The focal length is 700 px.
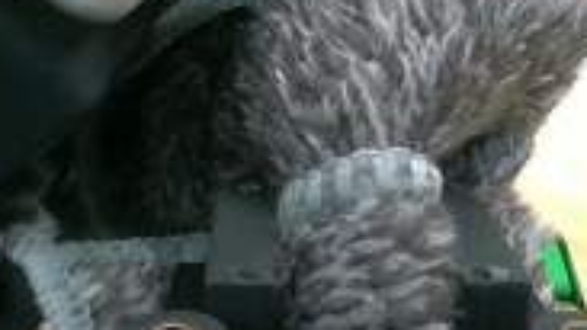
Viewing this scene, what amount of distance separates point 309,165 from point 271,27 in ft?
0.06

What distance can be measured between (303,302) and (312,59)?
29 millimetres

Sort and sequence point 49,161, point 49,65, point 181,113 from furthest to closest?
point 49,161, point 181,113, point 49,65

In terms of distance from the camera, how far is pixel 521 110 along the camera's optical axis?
0.316 feet

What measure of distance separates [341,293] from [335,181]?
0.043 feet

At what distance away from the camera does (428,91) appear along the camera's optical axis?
3.33 inches

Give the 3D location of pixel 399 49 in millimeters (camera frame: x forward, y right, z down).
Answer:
(84, 13, -14)

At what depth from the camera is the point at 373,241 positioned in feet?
0.25

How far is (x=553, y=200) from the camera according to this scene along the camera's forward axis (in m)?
0.43

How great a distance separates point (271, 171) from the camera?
0.09 meters

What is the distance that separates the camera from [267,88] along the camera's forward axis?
0.09 meters

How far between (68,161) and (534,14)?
7.6 centimetres

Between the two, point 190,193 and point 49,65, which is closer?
point 49,65

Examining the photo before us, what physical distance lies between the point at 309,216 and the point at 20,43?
0.04 m

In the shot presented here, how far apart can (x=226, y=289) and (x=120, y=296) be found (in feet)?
0.07

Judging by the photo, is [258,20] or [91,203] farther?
[91,203]

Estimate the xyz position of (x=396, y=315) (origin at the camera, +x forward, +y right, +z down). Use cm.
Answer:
(7.3, 1.1, 1.6)

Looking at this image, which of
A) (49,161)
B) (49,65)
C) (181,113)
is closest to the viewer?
(49,65)

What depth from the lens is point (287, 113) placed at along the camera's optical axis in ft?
0.28

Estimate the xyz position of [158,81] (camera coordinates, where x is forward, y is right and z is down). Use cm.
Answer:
(9.5, -1.8, -1.1)

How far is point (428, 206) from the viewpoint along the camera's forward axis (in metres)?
0.08

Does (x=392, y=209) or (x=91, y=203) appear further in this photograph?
(x=91, y=203)

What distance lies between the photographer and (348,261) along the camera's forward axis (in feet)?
0.25
